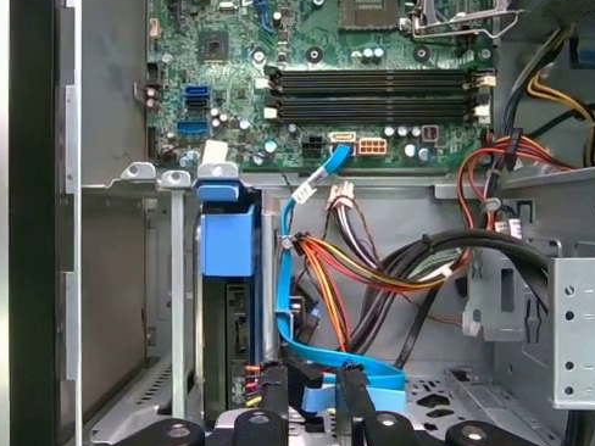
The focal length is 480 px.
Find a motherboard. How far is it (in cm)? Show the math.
Location: (287, 54)
Endpoints: (148, 42), (491, 42)
Span in pixels = 491 - 148 = 343 px
True span: about 24.2 cm
Depth = focal length * true span / span in pixels = 480 * 24.2 / 343 = 33.9 cm
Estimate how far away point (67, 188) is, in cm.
19.6
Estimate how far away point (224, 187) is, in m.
0.20
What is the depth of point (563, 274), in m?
0.19
